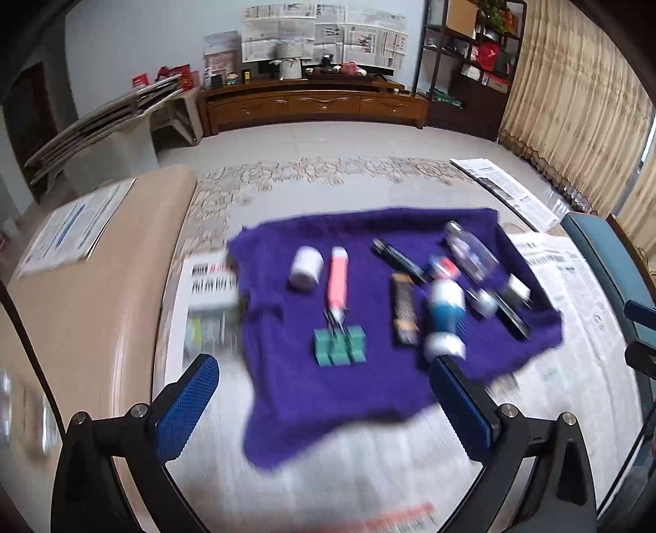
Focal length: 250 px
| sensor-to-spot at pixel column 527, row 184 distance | 4.8 ft |
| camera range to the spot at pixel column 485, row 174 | 1.6 ft |
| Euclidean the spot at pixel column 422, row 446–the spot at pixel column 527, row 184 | 7.4 ft |
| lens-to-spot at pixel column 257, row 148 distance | 4.6 ft |
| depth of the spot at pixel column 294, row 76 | 4.5 ft |
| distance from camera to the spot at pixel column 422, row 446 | 0.6 ft |
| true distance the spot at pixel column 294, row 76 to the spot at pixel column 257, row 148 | 2.3 ft |
